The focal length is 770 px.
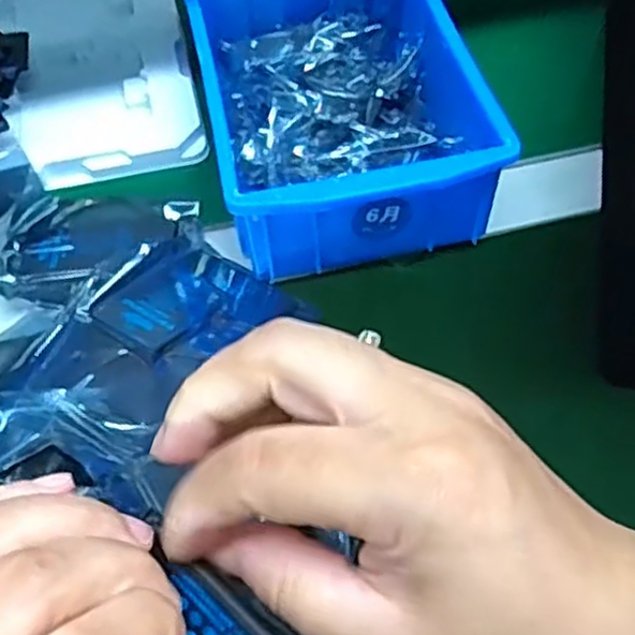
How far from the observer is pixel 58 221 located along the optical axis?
414 millimetres

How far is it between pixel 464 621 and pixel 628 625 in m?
0.041

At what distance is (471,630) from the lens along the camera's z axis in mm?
159

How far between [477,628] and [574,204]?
295mm

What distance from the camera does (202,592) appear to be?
195 mm

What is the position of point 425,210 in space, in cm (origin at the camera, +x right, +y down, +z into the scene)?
(5.1, -5.0, 36.6)

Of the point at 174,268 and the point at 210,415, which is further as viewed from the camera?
the point at 174,268

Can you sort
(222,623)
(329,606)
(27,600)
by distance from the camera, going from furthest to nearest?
(222,623)
(329,606)
(27,600)

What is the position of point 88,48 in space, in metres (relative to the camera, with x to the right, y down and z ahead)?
(-0.143, -0.167, 0.494)

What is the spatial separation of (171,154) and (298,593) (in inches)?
12.17

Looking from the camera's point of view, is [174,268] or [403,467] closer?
[403,467]

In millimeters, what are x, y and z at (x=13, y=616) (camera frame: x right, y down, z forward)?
(-59, 58, 148)

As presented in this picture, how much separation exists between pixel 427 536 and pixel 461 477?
1.4cm

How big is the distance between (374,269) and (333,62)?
0.119 m

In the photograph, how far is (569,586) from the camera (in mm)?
163

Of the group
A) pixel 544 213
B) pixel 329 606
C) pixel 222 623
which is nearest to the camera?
pixel 329 606

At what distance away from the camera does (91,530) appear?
176mm

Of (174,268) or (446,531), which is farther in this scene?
(174,268)

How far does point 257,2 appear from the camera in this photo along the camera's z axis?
0.460 meters

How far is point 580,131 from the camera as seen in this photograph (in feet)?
1.459

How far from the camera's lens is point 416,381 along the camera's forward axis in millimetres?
178

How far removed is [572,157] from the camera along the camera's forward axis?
43.1cm

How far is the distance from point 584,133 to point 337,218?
0.589 feet
